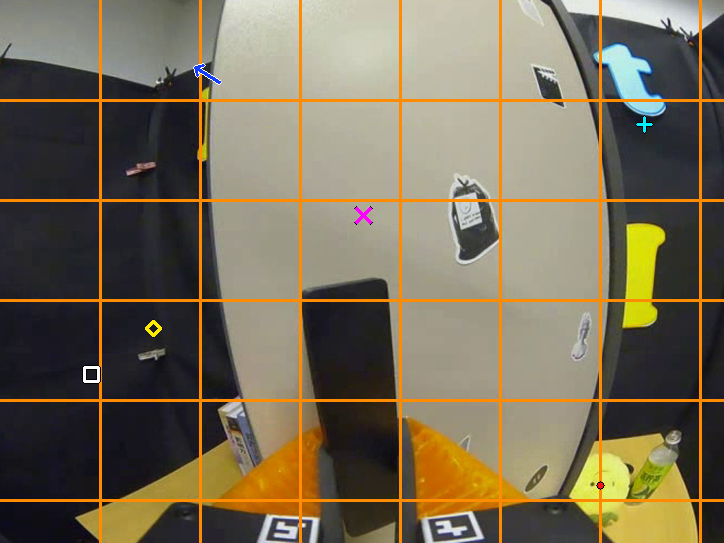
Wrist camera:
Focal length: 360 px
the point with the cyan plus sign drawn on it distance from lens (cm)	61.4
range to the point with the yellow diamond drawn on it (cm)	96.9
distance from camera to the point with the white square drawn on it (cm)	74.9
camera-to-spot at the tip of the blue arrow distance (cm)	95.6
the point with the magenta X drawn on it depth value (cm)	14.5
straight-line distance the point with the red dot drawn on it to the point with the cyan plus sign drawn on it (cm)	93.5
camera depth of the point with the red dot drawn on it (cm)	42.0
